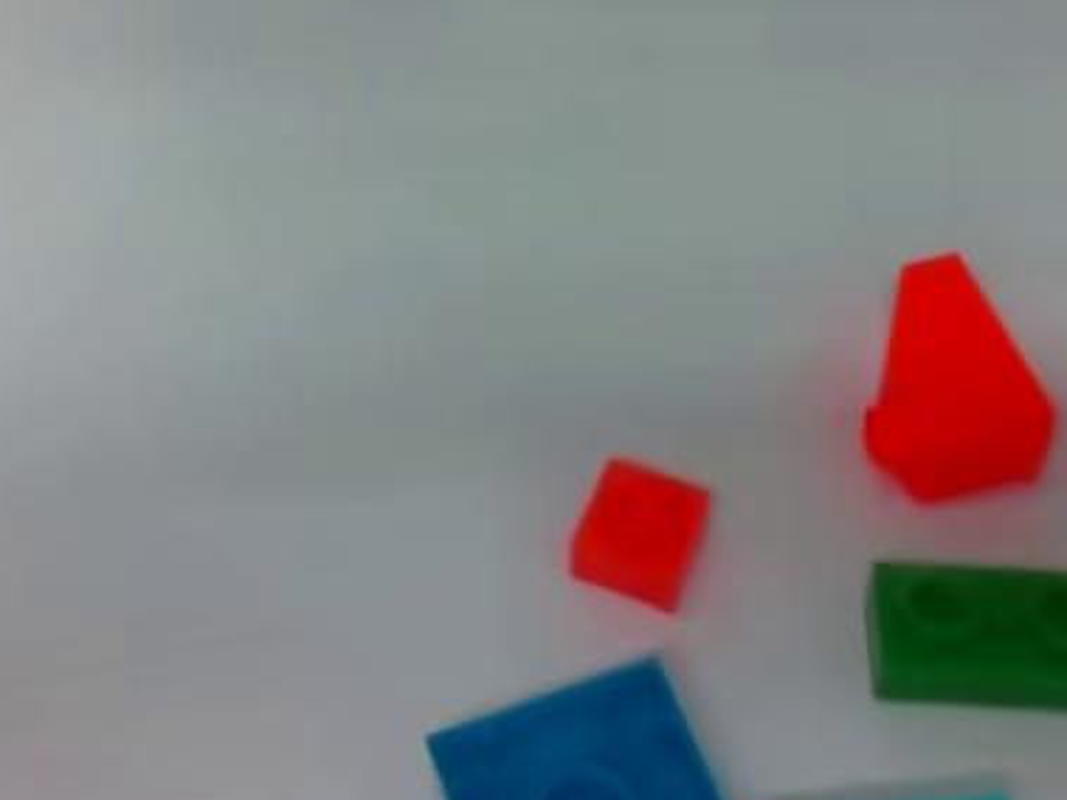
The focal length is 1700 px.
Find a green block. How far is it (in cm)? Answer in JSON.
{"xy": [998, 629], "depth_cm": 22.2}
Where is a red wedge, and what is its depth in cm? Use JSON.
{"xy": [958, 384], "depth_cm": 24.0}
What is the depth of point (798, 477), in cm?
24.8
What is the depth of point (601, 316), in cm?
26.9
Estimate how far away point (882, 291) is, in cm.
27.1
